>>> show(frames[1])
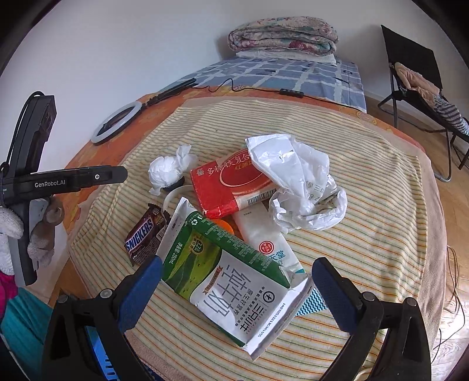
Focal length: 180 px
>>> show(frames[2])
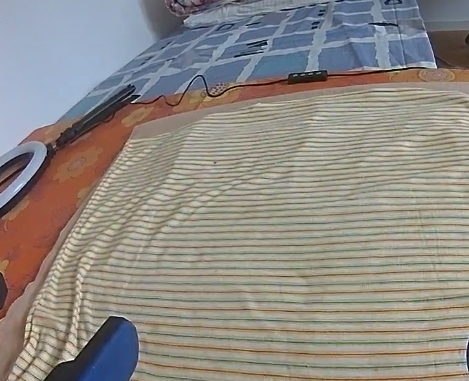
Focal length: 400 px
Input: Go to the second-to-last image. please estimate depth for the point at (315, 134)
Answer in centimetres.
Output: 28.0 cm
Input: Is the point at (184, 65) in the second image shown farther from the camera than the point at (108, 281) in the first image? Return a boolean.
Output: true
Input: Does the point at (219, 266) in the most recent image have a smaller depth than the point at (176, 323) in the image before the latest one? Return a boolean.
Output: false
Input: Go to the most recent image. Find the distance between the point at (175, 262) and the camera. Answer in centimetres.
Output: 38.2 cm
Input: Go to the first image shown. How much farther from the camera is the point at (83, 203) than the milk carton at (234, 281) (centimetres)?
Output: 15.8 cm
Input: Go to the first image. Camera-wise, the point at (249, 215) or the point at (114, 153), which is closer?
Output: the point at (249, 215)
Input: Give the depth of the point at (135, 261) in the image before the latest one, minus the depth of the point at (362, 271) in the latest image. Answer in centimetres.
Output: -10.8 cm
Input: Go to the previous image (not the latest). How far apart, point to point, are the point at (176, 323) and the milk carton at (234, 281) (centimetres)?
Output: 9.6 cm
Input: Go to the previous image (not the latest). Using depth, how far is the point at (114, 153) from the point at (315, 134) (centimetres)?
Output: 50.1 cm
